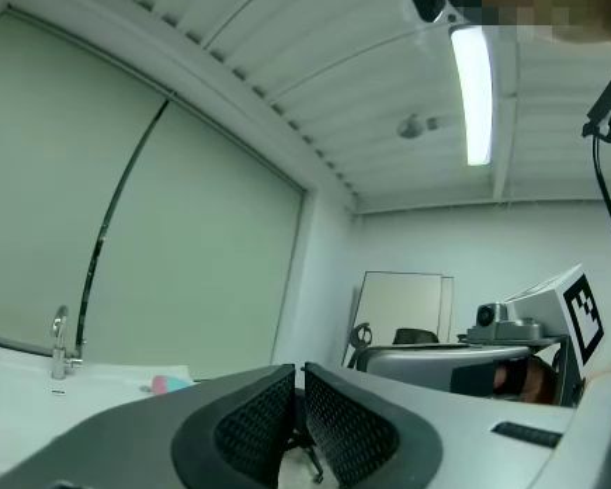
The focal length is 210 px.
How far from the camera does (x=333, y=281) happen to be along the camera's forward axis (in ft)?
9.267

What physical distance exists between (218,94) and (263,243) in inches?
57.27

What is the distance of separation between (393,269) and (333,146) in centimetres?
168.8

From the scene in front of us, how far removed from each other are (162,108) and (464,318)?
11.472 feet

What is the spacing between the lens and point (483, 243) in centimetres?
208.0

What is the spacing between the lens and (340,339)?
9.028 ft

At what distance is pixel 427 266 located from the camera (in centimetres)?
240.4

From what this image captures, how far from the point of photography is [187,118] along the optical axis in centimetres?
155.4

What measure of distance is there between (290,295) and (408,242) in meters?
1.677

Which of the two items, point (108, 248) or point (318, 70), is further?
point (318, 70)

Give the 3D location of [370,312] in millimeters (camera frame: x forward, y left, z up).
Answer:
(2346, -756, -787)

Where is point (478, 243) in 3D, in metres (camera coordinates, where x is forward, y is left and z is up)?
(2.122, -2.024, 0.037)

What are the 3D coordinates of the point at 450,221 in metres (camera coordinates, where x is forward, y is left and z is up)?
(2.422, -1.831, 0.315)

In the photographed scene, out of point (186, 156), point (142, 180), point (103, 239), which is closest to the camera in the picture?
point (103, 239)

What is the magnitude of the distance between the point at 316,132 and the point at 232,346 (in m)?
2.343

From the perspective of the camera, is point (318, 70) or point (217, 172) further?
point (217, 172)

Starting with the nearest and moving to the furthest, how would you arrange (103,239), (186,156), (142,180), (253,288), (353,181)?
(103,239) → (142,180) → (186,156) → (253,288) → (353,181)

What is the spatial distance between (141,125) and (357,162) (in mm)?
2236

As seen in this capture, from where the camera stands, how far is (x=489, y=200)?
2.070m

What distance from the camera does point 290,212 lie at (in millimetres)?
2520

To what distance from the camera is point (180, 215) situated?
1530mm

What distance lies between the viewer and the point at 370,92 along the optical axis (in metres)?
1.573

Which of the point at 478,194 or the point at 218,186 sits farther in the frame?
the point at 478,194
